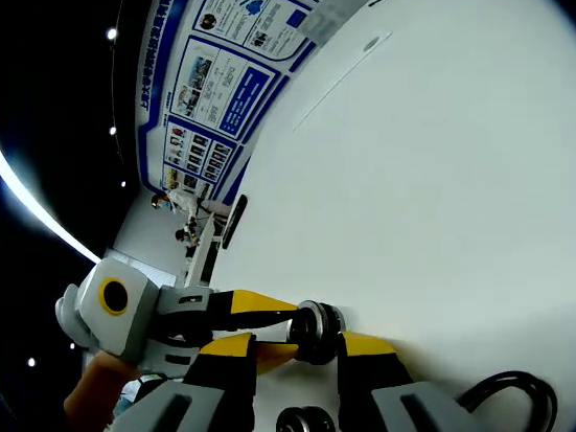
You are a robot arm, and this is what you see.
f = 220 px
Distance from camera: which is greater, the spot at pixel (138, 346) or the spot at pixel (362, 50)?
spot at pixel (362, 50)
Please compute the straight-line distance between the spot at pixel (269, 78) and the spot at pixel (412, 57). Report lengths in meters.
2.079
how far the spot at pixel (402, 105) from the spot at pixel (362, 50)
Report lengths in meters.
0.252
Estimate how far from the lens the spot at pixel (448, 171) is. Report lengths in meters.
0.097
